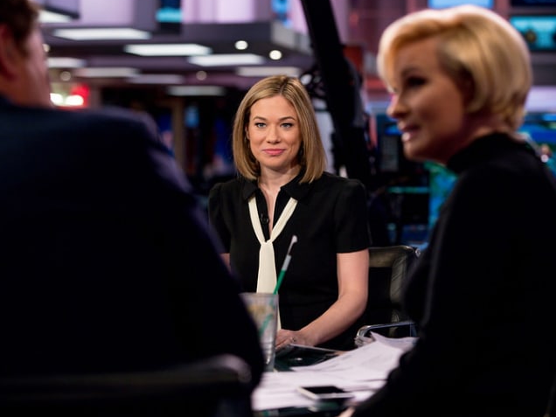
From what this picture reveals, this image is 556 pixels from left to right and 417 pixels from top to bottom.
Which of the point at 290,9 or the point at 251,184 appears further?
the point at 290,9

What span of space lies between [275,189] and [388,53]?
144 centimetres

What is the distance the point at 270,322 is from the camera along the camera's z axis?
192 cm

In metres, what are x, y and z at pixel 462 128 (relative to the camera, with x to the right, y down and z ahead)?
(0.28, -0.12, 1.44)

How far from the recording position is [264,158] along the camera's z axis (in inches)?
114

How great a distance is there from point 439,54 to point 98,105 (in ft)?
55.9

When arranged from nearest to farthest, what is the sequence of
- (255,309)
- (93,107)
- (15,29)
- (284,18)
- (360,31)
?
(15,29)
(255,309)
(284,18)
(360,31)
(93,107)

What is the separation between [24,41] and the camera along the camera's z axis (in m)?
1.29

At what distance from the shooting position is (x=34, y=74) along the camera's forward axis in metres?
1.33

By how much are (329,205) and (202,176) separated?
15.3 metres

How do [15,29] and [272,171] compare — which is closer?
[15,29]

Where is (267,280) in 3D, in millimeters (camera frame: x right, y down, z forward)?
(-32, 207, 2711)

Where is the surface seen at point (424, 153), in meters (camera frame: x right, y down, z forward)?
(0.23, -0.09, 1.50)

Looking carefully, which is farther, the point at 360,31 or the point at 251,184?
the point at 360,31

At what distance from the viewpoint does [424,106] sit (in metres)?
1.44

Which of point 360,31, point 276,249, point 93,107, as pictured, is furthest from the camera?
point 93,107

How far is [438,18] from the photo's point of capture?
4.69 ft

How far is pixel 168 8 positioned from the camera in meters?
10.2

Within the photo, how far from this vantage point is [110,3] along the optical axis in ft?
32.6

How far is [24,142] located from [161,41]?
10.9 m

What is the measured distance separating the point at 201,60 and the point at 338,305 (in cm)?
1158

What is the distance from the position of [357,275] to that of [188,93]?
1583cm

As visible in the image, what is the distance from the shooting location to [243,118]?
3.00 metres
